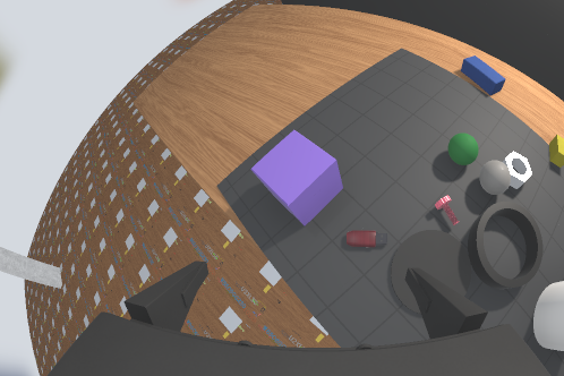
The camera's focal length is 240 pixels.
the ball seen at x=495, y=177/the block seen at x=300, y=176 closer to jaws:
the block
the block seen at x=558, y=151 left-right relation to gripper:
right
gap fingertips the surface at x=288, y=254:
146 mm
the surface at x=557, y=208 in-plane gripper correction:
328 mm to the right and 7 mm up
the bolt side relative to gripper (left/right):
right
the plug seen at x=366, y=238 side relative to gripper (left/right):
right
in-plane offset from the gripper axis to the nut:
270 mm to the right and 48 mm up
